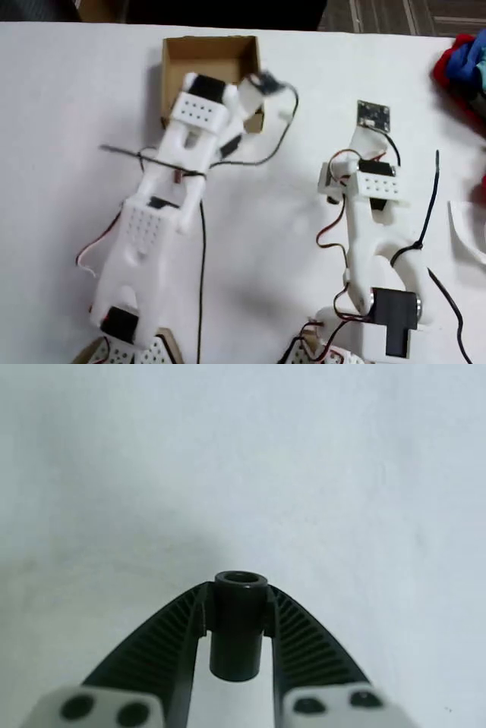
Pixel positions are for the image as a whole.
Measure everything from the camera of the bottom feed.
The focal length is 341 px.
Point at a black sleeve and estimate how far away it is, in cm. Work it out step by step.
Location: (237, 625)
Edge pixels: (235, 682), (243, 570)
Size in the image = sqrt((243 - 235)^2 + (682 - 570)^2) = 112 px
Real size ≈ 4.1 cm
Depth = focal length * real size / size in the image = 341 * 4.1 / 112 = 12.5 cm
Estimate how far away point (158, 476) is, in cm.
15.5
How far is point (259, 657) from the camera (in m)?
0.132
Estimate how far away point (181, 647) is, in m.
0.095
